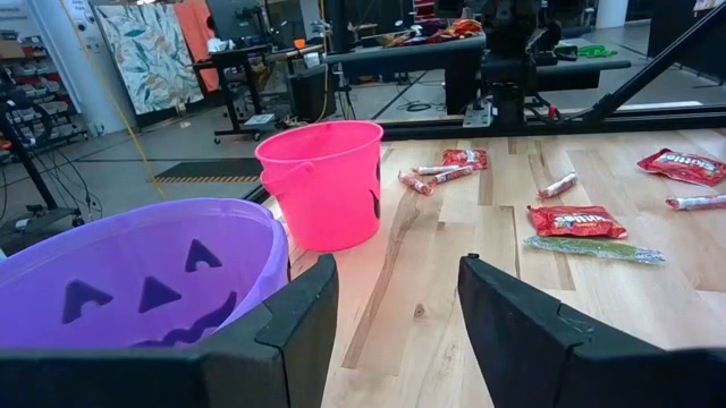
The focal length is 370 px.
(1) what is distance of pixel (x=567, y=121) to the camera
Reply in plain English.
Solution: Measured from the camera, pixel (x=567, y=121) is 64.9 cm away.
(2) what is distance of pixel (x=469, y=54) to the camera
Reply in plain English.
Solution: Measured from the camera, pixel (x=469, y=54) is 94.3 cm away.
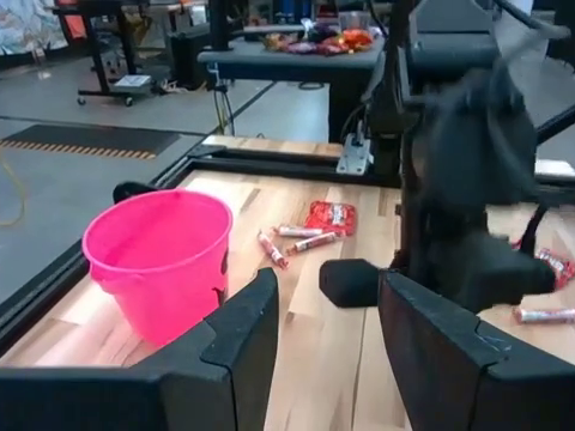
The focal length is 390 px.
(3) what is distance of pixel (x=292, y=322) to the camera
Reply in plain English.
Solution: Measured from the camera, pixel (x=292, y=322) is 42.9 cm away.
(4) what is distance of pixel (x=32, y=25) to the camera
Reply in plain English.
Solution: Measured from the camera, pixel (x=32, y=25) is 527.5 cm away.
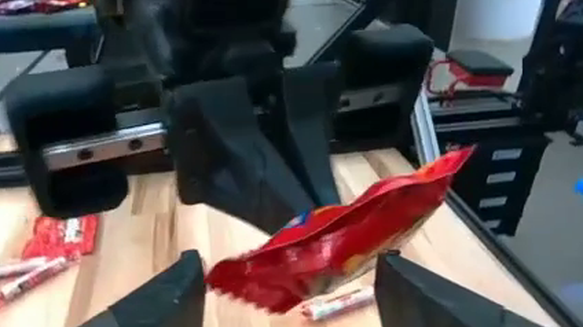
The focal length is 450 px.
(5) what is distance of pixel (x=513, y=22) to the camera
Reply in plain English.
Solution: Measured from the camera, pixel (x=513, y=22) is 358.6 cm away.
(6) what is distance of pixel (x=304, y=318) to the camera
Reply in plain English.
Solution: Measured from the camera, pixel (x=304, y=318) is 37.2 cm away.
